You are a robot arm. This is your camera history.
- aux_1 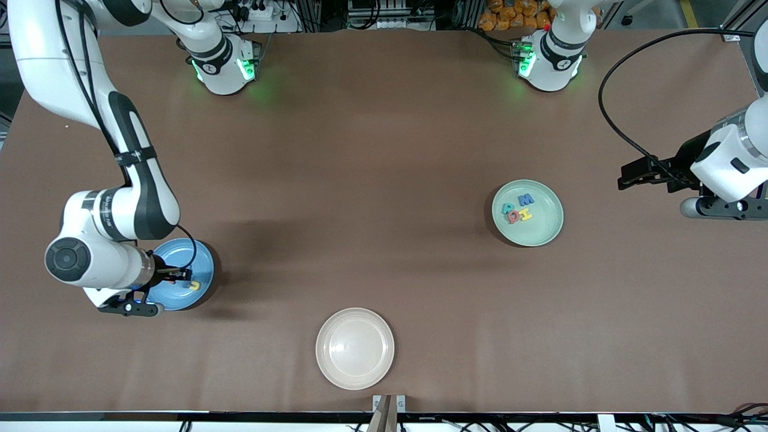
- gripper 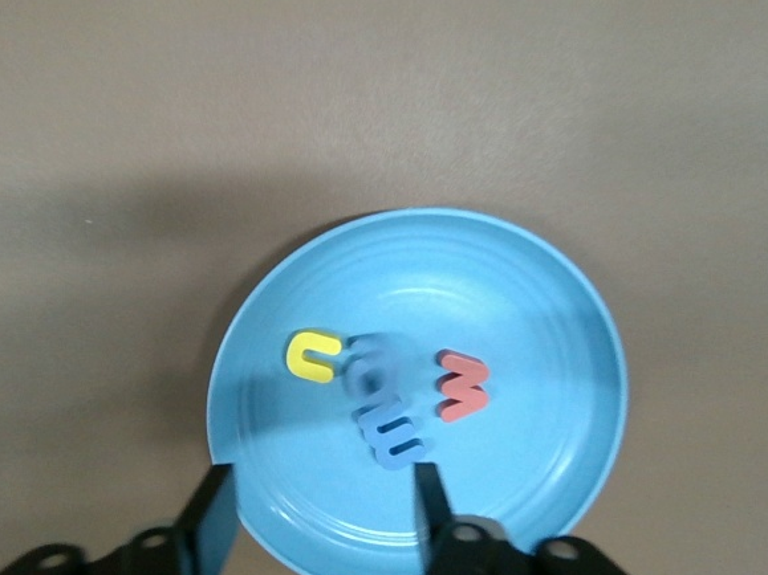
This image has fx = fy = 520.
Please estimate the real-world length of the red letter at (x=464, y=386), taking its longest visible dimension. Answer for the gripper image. 32 mm
